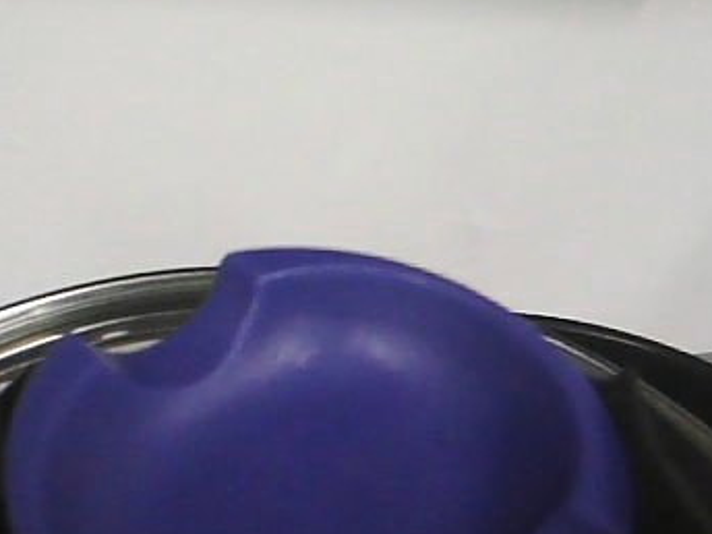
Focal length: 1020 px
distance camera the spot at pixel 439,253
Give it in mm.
Its depth is about 597 millimetres.
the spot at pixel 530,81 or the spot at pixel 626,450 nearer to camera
The spot at pixel 626,450 is nearer the lens.
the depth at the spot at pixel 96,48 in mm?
It's 474 millimetres away.
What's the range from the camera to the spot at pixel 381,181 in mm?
563 millimetres, roughly.
